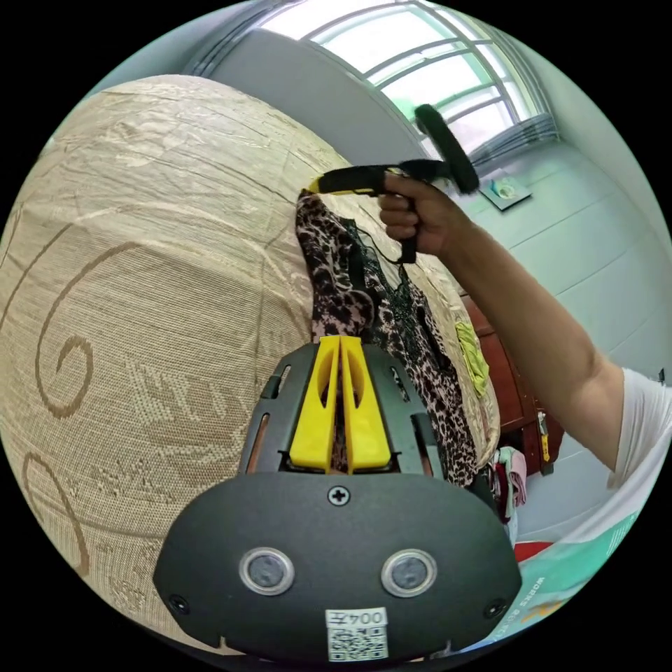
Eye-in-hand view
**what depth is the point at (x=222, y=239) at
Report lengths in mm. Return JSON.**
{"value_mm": 173}

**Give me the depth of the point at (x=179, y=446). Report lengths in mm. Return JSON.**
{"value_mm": 92}

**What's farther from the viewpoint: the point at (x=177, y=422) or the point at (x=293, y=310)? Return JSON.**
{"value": "point at (x=293, y=310)"}

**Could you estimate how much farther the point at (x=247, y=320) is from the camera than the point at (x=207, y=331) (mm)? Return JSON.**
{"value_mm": 29}

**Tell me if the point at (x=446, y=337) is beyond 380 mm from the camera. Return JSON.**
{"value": true}

